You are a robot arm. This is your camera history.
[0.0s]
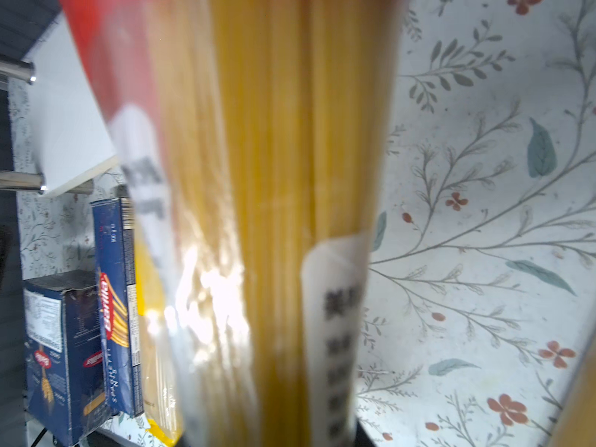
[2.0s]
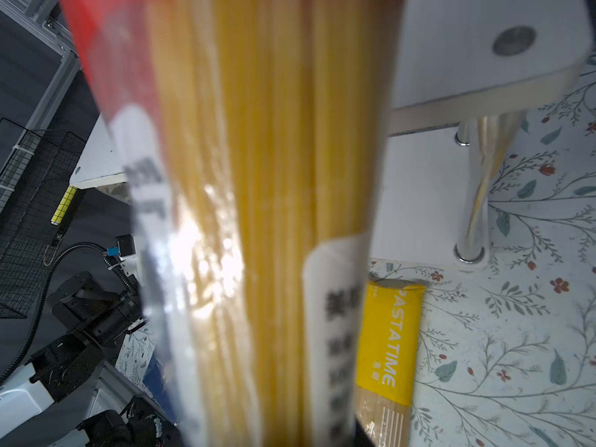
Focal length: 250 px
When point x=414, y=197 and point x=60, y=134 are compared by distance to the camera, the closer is point x=414, y=197.
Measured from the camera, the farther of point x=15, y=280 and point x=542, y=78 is point x=15, y=280.
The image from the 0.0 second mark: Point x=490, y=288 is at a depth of 7.2 inches.
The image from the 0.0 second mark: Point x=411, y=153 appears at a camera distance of 7.8 inches.
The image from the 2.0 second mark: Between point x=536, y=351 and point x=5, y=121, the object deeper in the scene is point x=5, y=121.
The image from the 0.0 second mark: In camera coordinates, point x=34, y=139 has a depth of 13.5 inches.
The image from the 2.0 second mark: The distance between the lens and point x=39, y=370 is 14.1 inches.
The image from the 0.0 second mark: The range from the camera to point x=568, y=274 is 6.6 inches.
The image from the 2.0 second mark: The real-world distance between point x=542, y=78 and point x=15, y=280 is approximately 34.9 inches.
